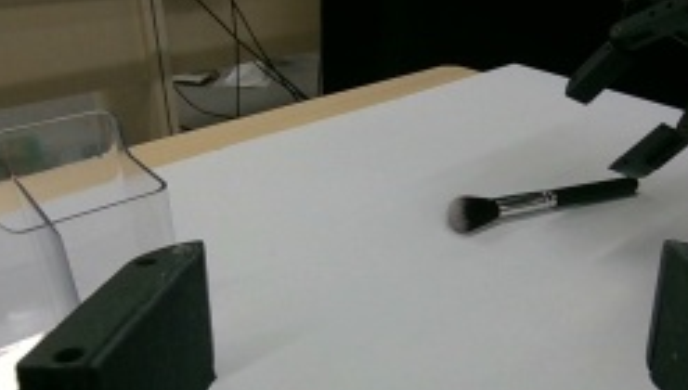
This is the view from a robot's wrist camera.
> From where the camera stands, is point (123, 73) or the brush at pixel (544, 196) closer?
The brush at pixel (544, 196).
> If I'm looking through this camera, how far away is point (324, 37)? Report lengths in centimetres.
152 cm.
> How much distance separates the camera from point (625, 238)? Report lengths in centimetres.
37 cm.
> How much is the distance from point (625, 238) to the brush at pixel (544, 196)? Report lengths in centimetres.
6 cm.
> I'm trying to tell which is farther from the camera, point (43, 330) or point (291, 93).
Point (291, 93).
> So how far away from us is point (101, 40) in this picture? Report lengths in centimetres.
153 cm.
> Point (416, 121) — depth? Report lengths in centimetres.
55 cm.
